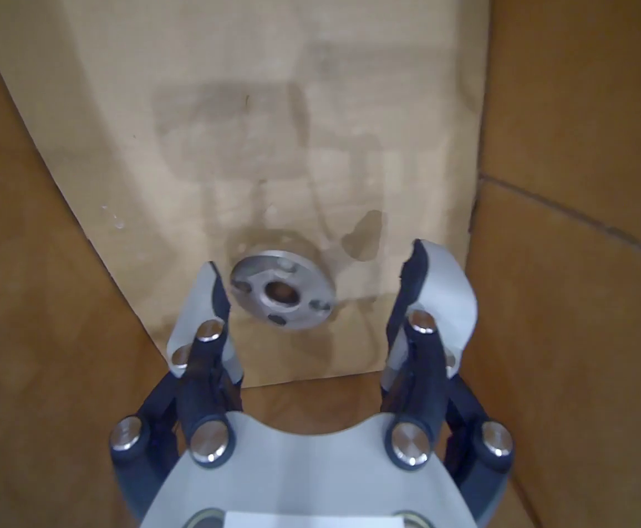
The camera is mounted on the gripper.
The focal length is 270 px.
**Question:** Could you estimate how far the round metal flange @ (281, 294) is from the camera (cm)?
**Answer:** I'd estimate 15.3 centimeters.

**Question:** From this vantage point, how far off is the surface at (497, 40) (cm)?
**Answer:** I'd estimate 10.4 centimeters.

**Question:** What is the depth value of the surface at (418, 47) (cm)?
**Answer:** Somewhere near 10.6 centimeters.

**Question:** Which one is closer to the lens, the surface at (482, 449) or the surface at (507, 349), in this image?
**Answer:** The surface at (482, 449) is in front.

